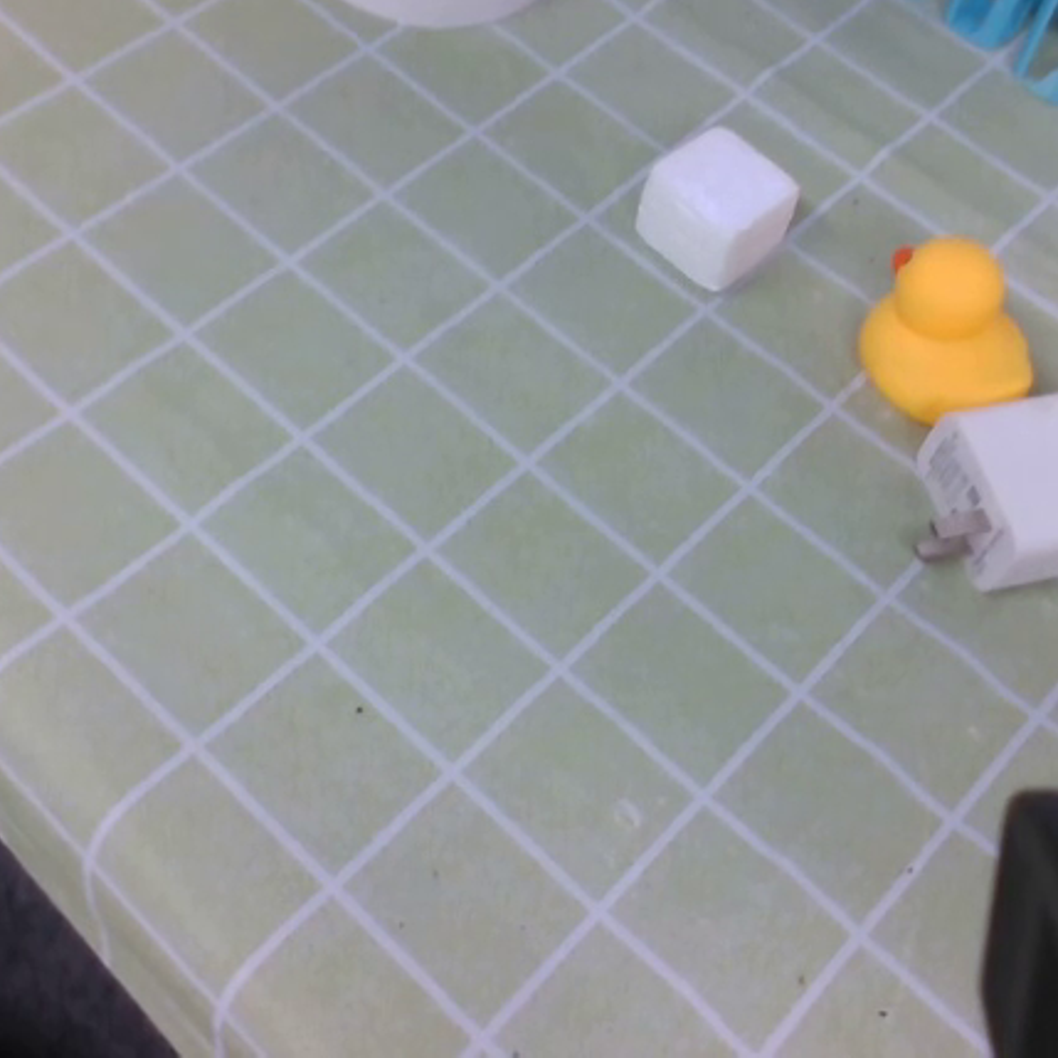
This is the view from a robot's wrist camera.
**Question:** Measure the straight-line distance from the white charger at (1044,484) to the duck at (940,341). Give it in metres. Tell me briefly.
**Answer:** Estimated: 0.054 m.

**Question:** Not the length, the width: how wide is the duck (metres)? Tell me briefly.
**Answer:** The duck: about 0.043 m.

